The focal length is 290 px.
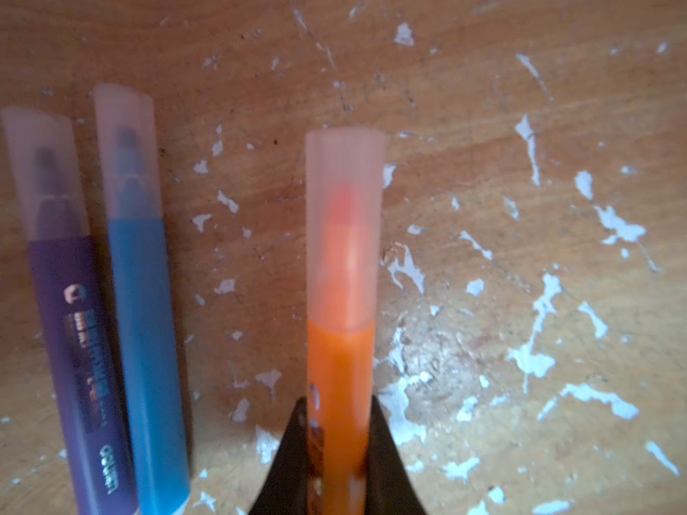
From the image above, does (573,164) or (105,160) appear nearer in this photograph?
(105,160)

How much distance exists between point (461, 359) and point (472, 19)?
0.111m

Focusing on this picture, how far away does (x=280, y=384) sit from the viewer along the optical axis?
10.8 cm

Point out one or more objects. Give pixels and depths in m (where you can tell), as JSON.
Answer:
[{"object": "orange pen", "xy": [340, 357]}, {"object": "purple pen", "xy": [73, 334], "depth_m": 0.089}, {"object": "clear pen cap", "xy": [344, 224]}, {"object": "blue pen", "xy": [148, 334], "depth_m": 0.091}]

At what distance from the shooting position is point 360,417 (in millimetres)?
64

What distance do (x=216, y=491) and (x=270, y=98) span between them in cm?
13.6

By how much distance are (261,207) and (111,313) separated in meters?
0.064

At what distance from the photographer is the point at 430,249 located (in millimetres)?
105

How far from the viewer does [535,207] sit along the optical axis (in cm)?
10.6

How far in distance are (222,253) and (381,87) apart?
7.7 centimetres

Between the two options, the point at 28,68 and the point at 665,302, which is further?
the point at 665,302

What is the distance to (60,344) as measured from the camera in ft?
0.287

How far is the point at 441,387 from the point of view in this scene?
112 millimetres

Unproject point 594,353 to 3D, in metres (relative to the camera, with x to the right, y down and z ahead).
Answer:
(0.094, 0.034, 0.115)

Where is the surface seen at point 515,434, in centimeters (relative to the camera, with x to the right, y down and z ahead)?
(6.6, 6.4, 11.7)

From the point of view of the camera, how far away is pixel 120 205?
8.4cm

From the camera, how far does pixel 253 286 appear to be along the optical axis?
102mm
